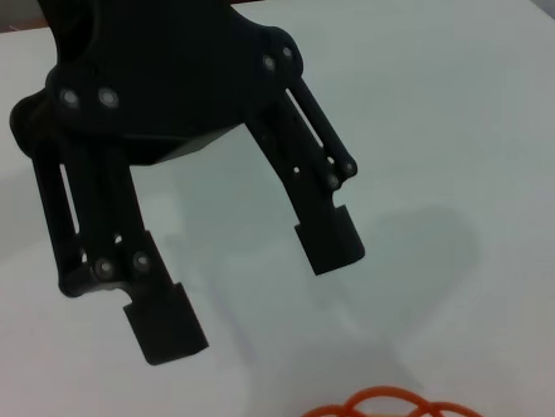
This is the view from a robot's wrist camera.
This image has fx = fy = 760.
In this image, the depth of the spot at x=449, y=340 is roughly thirty-eight centimetres.
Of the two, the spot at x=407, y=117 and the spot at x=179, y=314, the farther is the spot at x=407, y=117.
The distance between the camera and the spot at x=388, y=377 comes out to thirty-six centimetres.
